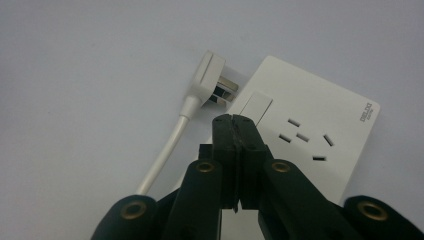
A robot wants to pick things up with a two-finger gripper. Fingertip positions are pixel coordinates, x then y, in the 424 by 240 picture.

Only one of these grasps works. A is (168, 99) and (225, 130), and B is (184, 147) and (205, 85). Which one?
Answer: A

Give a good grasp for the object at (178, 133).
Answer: [[168, 118], [204, 137]]

